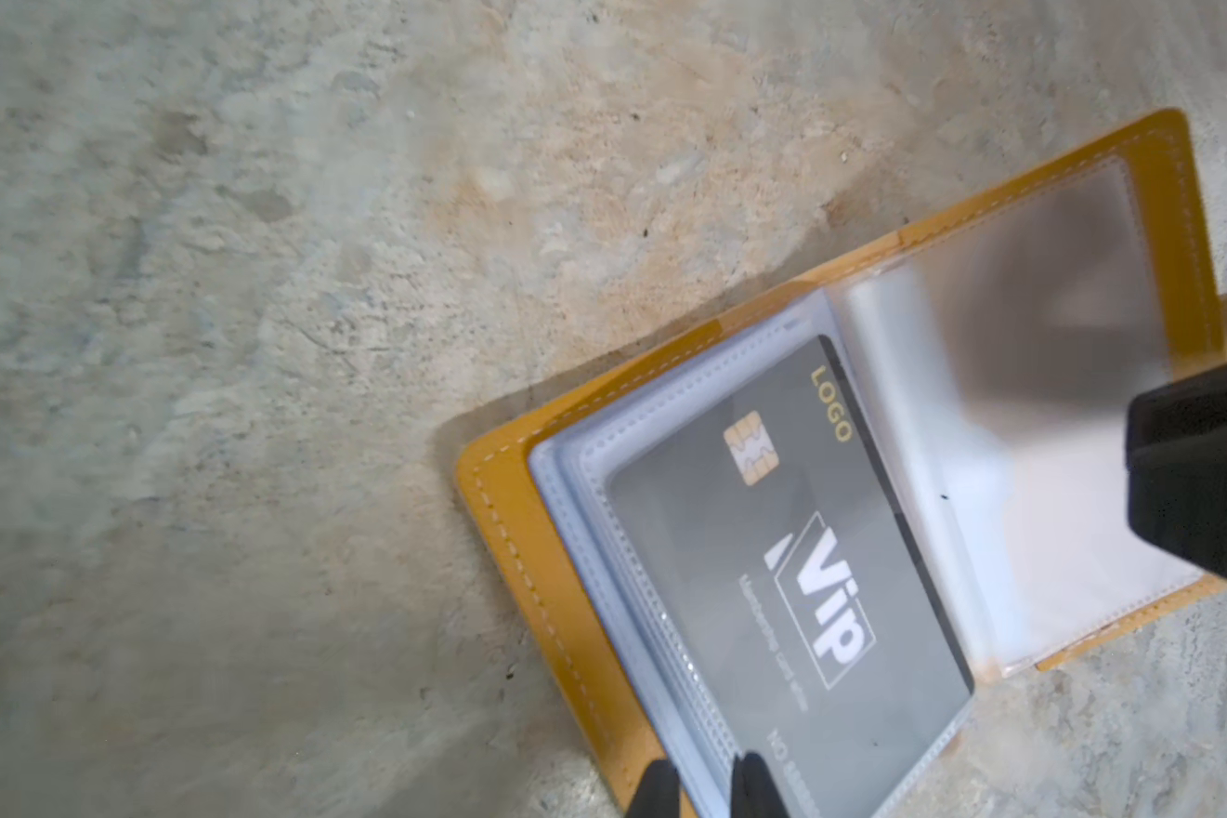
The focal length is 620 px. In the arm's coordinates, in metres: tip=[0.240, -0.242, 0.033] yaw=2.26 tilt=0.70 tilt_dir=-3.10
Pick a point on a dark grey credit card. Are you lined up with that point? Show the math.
Dark grey credit card: at (756, 509)
Going straight down, the gripper lands at: (650, 749)
Gap right in the picture ≈ 0.019 m
Gap up in the picture ≈ 0.039 m
Picture right, in the arm's axes = (cos(yaw), sin(yaw)) = (cos(2.26), sin(2.26)) = (-0.636, 0.772)
Picture up, in the arm's axes = (-sin(yaw), cos(yaw)) = (-0.772, -0.636)
Move = gap right · picture right + gap up · picture up = 0.019 · (-0.636, 0.772) + 0.039 · (-0.772, -0.636) = (-0.042, -0.010) m
Target = tip + move = (0.240, -0.242) + (-0.042, -0.010) = (0.198, -0.252) m
Distance to move = √((-0.042)² + (-0.010)²) = 0.043 m
Lined up (within 0.02 m)? 0.043 ≥ 0.02, so no
